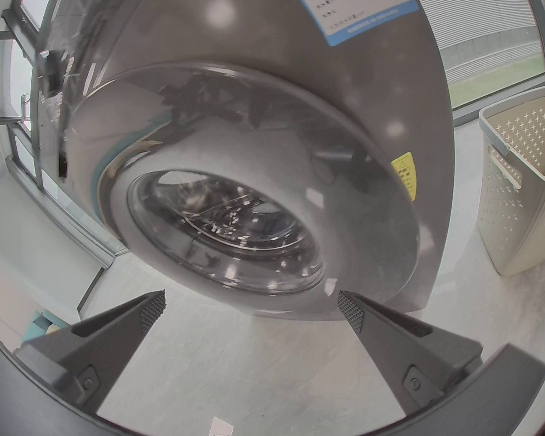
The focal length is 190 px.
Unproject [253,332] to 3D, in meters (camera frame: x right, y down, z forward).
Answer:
(-0.061, 0.434, 0.648)

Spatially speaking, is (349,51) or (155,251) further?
(155,251)

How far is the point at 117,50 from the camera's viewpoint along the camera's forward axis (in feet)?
0.273

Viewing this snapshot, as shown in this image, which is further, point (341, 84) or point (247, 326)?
point (247, 326)

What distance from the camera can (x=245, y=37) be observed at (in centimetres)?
8.6

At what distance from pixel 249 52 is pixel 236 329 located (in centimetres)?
82.9

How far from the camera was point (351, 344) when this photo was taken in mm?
462

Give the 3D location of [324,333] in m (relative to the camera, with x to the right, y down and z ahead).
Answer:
(0.165, 0.354, 0.527)

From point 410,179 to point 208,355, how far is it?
2.890 ft

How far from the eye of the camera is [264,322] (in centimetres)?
65.7

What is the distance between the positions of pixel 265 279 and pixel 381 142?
0.325 m

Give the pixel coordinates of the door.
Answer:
(224, 226)

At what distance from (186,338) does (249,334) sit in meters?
0.388

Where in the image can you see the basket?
(540, 175)

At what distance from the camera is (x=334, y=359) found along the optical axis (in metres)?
0.457

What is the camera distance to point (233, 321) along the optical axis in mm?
725

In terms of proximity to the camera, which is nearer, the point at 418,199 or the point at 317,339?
the point at 418,199

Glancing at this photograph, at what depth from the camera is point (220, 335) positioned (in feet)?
2.316

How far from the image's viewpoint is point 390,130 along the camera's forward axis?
0.390 feet
